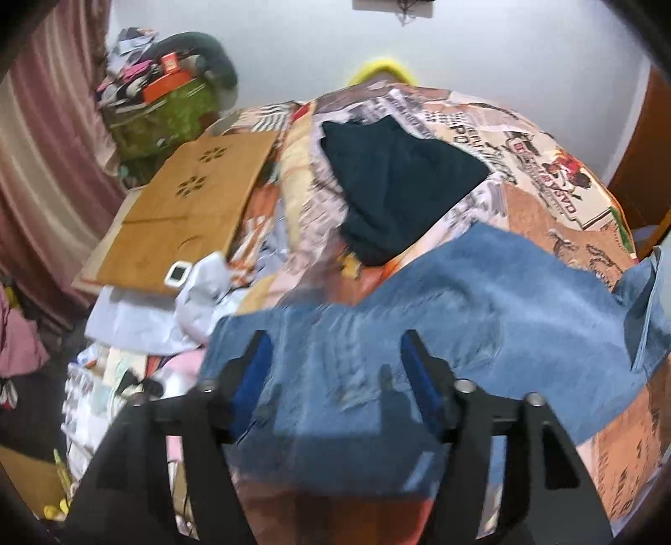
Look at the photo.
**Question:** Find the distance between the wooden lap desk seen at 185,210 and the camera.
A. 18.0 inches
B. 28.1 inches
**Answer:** A

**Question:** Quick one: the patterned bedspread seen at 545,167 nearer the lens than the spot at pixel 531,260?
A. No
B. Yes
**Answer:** A

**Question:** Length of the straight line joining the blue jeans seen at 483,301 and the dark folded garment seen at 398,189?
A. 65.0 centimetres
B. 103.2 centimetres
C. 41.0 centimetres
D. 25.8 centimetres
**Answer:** D

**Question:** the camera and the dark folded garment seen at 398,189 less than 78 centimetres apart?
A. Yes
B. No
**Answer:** A

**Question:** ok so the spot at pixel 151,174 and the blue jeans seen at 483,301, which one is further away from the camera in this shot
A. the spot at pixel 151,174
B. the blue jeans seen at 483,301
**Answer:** A

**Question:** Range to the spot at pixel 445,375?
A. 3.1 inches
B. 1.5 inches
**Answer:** A

